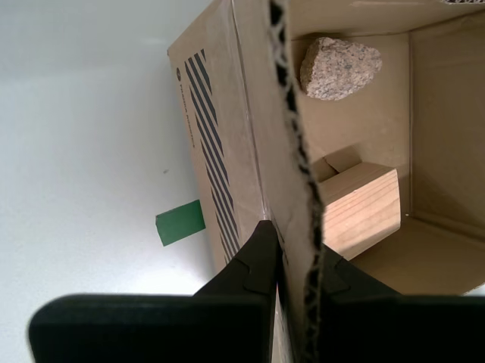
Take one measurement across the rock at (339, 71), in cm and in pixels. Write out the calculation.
Physical span ≈ 4.4 cm
Edges: (334, 100), (346, 41)
Span in the image = √((346 − 334)² + (100 − 41)²) = 60 px
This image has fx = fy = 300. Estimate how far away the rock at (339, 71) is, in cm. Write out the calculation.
Depth = focal length × physical span / span in the image = 300 × 4.4 / 60 = 22.0 cm
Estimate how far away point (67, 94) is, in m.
0.174
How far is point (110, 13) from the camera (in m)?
0.174
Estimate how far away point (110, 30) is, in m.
0.176
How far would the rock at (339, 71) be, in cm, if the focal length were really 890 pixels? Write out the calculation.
Depth = focal length × physical span / span in the image = 890 × 4.4 / 60 = 65.3 cm
